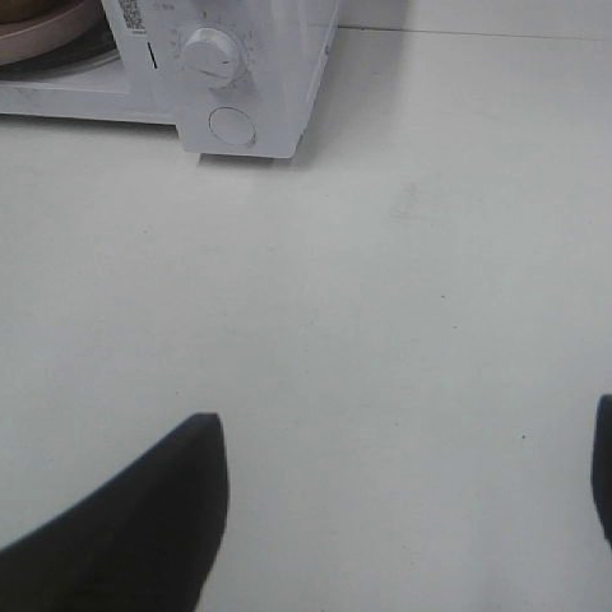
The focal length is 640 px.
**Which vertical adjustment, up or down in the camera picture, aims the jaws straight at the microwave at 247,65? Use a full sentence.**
Per the wrist feed, pointing the jaws at the microwave at 247,65 needs a move up.

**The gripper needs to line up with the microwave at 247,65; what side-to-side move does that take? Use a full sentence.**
The off-center distance of the microwave at 247,65 from the gripper centerline is 104 mm to the left.

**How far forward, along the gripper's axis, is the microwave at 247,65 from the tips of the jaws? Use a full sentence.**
Ignoring sideways offset, the microwave at 247,65 is ahead of the fingertips along the gripper's pointing direction by 386 mm.

